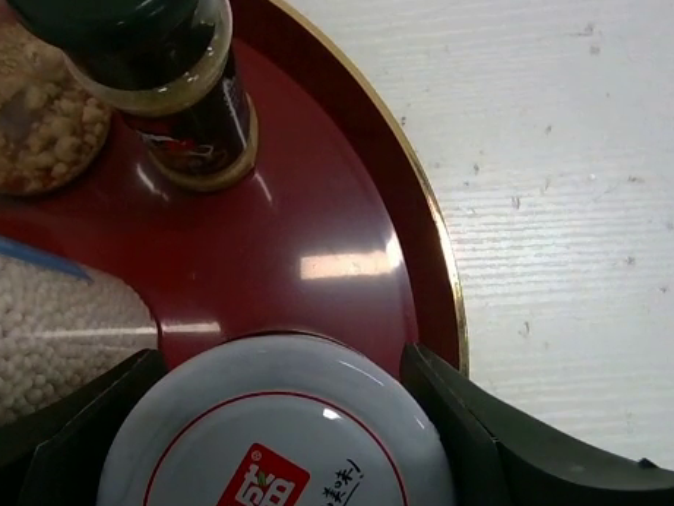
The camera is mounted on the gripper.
Prompt: Find the depth of the spot at pixel x=547, y=187. Measure in inches.
Response: 8.4 inches

Prompt: Next, the distance between the spot at pixel x=547, y=187 and the spot at pixel x=43, y=496. Measure in inches.
Response: 7.4 inches

Prompt: What distance separates the spot at pixel x=43, y=496 from the camera (inches)?
Response: 3.0 inches

Prompt: How far into the scene is the spot at pixel x=664, y=338, counting from the camera (inches)?
Response: 8.1 inches

